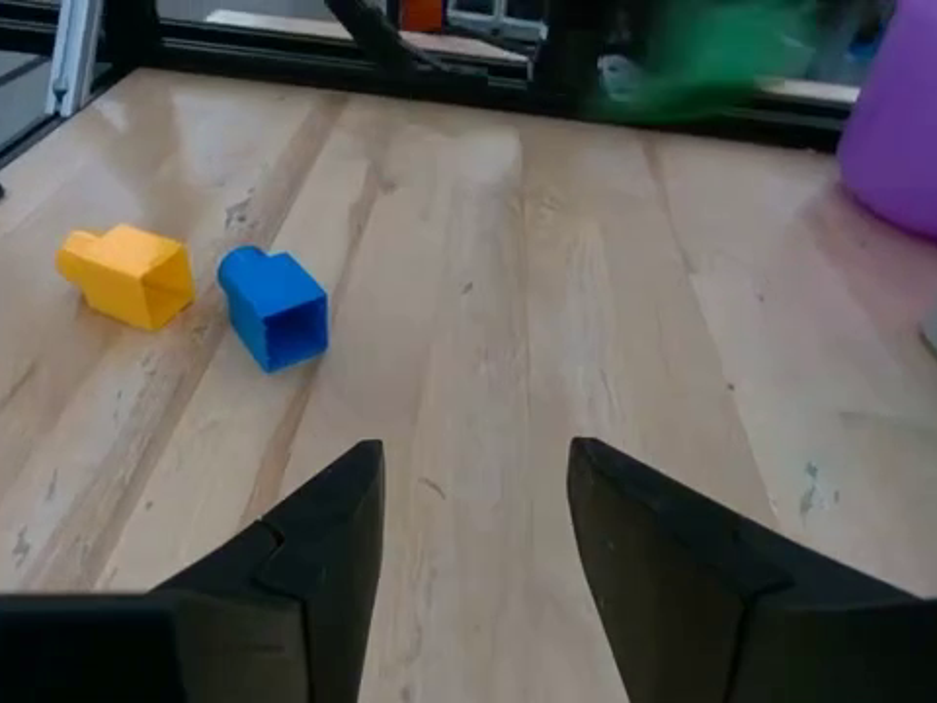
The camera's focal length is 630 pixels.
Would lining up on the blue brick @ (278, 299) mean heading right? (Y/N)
N
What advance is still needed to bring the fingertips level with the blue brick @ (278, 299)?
0.158 meters
